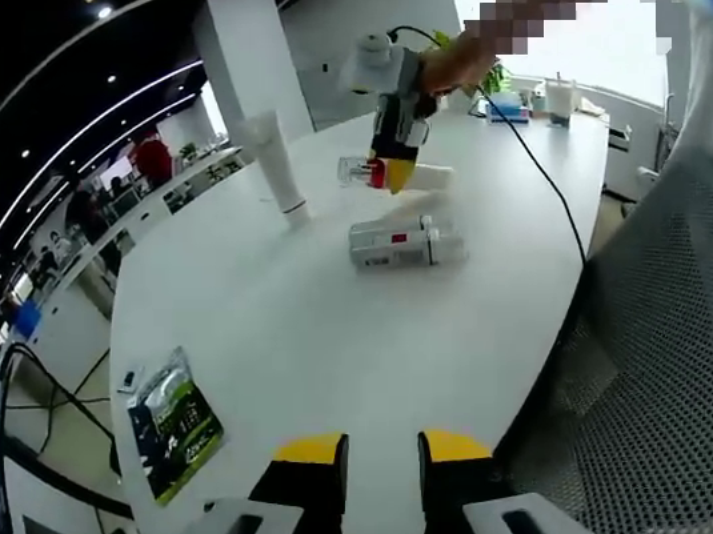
How far away from the viewer does pixel x=533, y=199 sit?
(a) 184 mm (b) 338 mm (c) 619 mm (d) 1135 mm
Answer:
(b) 338 mm
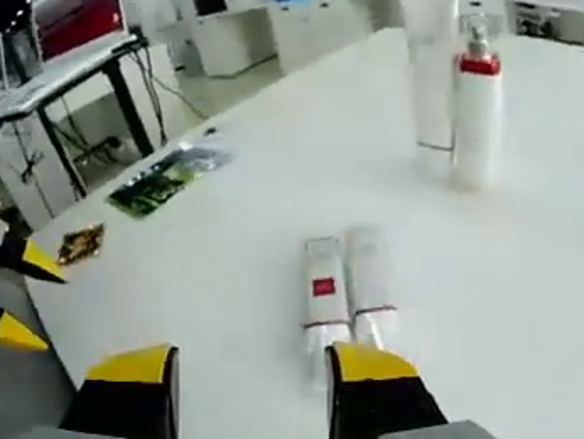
How far away from the viewer does pixel x=262, y=321 sit?
(a) 171 mm (b) 254 mm
Answer:
(b) 254 mm
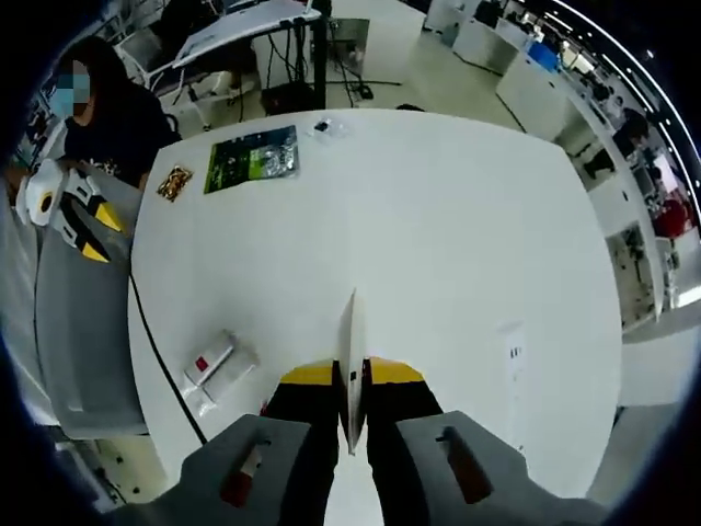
How far away from the viewer does pixel x=251, y=281 sit?
(a) 271 mm (b) 2232 mm (c) 547 mm (d) 1105 mm
Answer:
(a) 271 mm
